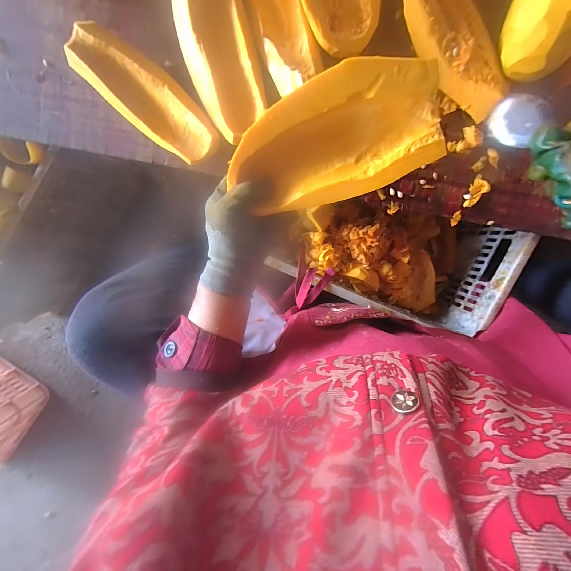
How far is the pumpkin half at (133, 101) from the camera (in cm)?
36.8
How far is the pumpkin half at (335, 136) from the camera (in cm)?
30.0
